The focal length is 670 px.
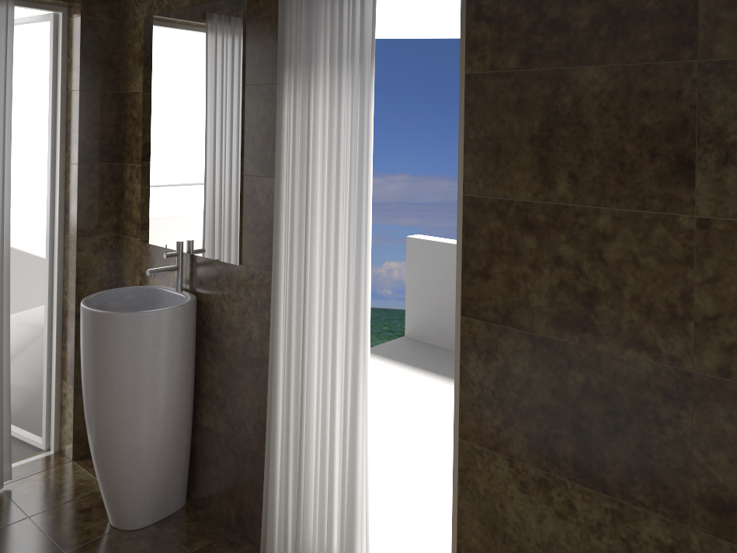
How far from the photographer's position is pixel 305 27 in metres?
2.25

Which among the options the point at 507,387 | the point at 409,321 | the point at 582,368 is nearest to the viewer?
the point at 582,368

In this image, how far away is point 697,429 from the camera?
1656 millimetres

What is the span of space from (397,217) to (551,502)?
49.1 feet

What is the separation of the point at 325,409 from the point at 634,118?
55.6 inches

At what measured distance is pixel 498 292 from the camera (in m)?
1.95

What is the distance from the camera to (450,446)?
3.79 metres

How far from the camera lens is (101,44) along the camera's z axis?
10.2 ft

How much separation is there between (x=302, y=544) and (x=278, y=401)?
0.47m

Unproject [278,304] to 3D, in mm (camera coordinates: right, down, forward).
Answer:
(-330, 96, 2536)

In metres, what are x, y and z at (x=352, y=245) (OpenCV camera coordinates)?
(-0.05, -0.10, 2.27)

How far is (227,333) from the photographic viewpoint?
285cm

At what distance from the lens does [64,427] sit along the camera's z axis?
3500mm

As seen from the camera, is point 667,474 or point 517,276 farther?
point 517,276

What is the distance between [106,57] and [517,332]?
7.96 feet

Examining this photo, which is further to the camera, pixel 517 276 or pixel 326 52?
pixel 326 52

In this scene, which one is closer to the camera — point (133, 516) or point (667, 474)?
point (667, 474)

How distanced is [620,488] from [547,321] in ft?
1.37

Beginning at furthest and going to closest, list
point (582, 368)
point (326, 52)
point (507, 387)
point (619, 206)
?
point (326, 52) > point (507, 387) > point (582, 368) > point (619, 206)

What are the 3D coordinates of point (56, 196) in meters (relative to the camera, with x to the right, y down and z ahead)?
(-1.54, -0.39, 3.29)

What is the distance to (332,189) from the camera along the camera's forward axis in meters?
2.29

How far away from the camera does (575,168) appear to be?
5.67ft

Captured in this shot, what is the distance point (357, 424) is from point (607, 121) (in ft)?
4.16
